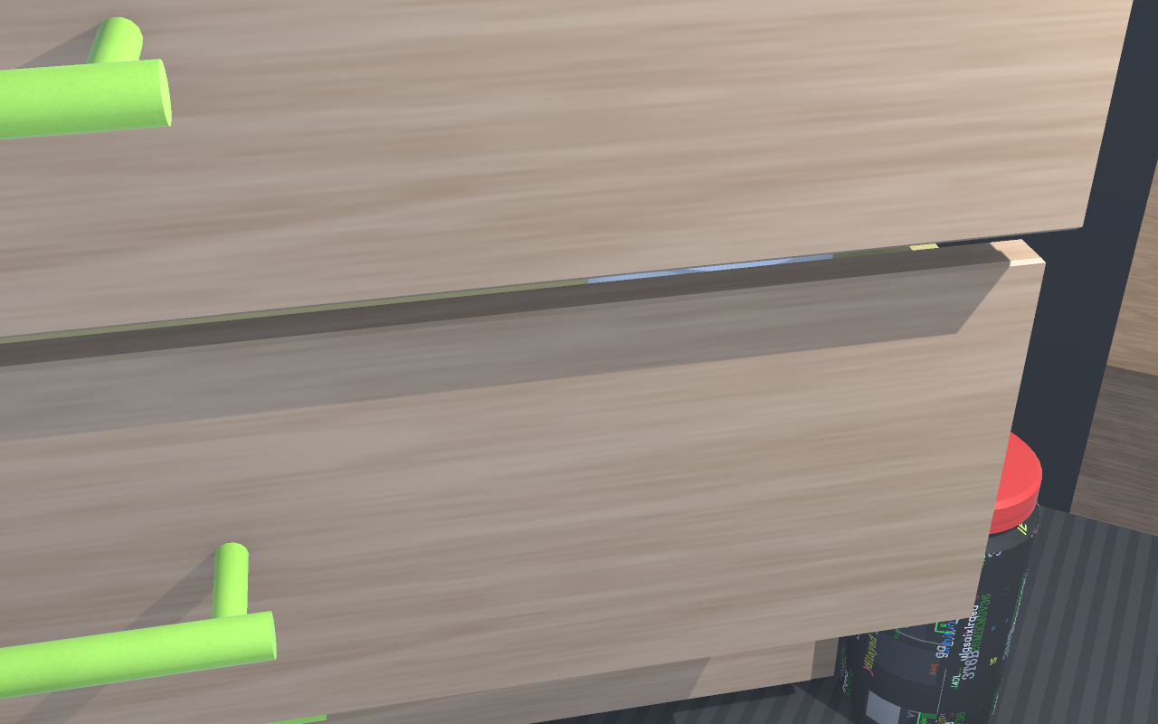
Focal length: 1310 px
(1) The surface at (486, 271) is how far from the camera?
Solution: 279 mm.
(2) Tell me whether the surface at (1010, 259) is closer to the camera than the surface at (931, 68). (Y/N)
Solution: N.
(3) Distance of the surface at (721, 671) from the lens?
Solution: 530 mm.
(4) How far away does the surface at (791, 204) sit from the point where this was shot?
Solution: 284 mm.
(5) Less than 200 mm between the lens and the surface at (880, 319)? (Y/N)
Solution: N.
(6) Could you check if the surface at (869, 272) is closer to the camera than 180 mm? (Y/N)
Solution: N.
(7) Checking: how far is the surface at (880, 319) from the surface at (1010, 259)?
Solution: 35 mm.
